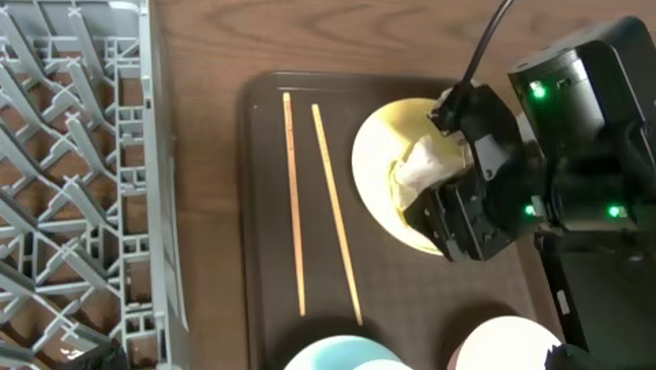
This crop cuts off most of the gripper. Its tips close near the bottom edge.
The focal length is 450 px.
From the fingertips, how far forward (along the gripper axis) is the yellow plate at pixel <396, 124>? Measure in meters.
0.412 m
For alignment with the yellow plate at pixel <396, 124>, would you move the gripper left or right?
Right
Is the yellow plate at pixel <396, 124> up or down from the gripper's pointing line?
Down
